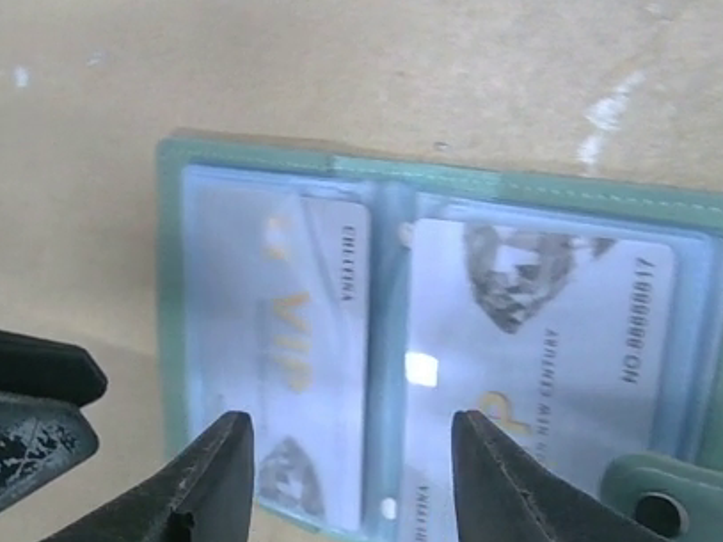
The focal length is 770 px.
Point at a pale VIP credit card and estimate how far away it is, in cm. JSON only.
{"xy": [279, 244], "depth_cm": 19.9}
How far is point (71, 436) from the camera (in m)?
0.16
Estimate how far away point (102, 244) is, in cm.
24.3
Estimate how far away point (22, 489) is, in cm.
16.5
